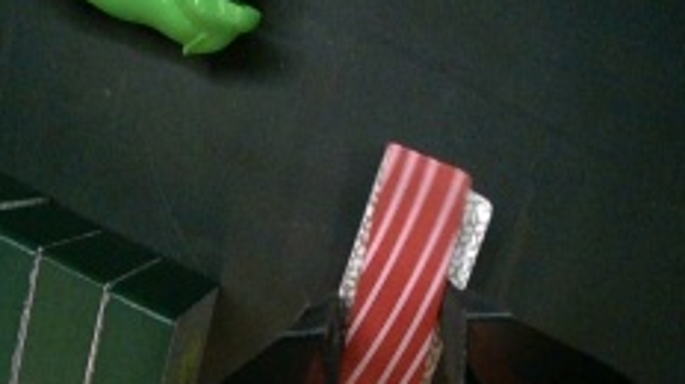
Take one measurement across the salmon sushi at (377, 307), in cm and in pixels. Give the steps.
Actual size: about 3.0 cm
Edges: (339, 294), (434, 328)
Apparent size = sqrt((434 - 339)^2 + (328 - 294)^2) = 101 px
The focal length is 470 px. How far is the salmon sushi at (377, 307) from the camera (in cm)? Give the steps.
Distance from the camera = focal length * actual size / apparent size = 470 * 3.0 / 101 = 14.0 cm
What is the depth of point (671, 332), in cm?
16.3
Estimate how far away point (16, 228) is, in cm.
13.5
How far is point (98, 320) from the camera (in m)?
0.13
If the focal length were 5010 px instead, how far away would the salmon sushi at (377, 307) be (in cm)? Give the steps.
Distance from the camera = focal length * actual size / apparent size = 5010 * 3.0 / 101 = 148.8 cm
